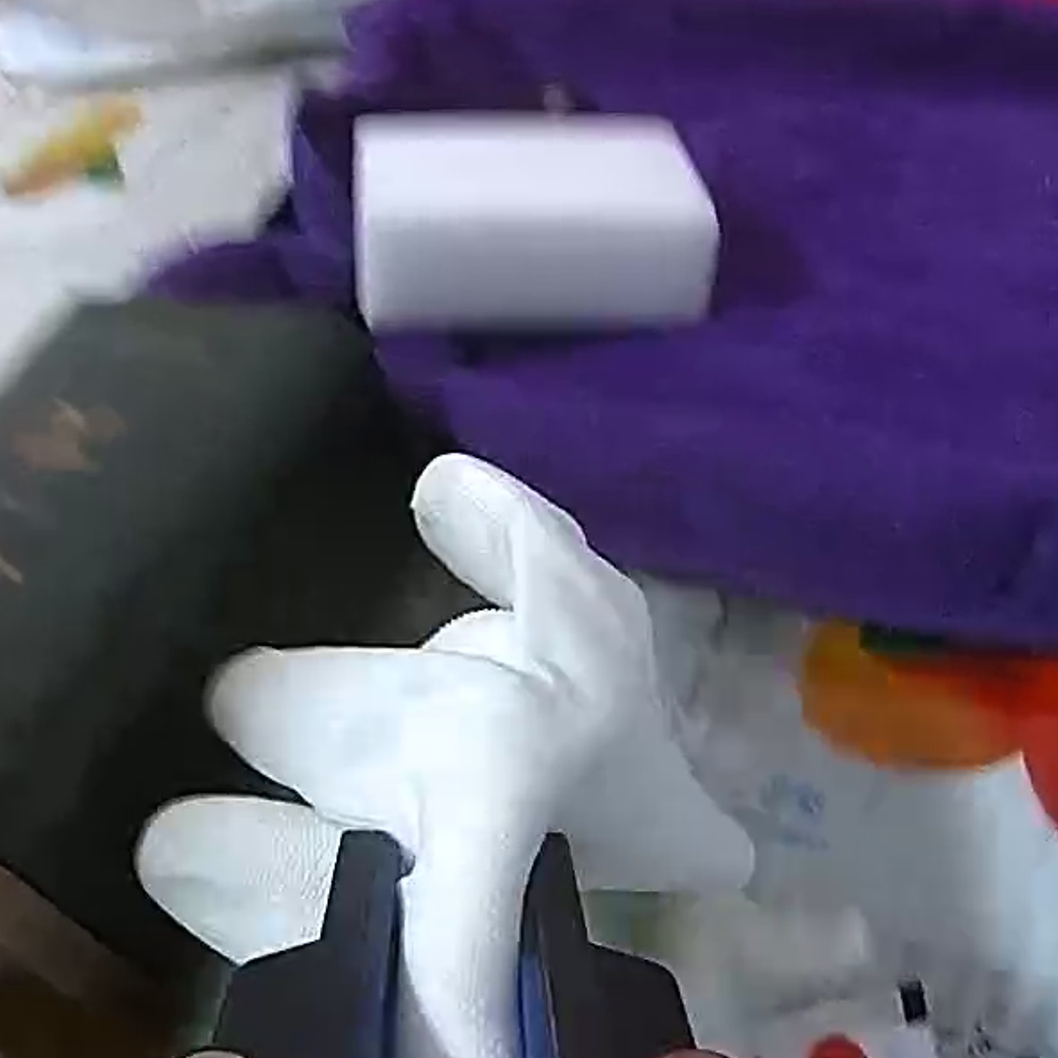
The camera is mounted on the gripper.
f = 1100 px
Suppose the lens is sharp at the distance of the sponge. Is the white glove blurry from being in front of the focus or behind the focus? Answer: in front of the focus
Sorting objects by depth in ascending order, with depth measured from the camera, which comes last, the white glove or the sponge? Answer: the sponge
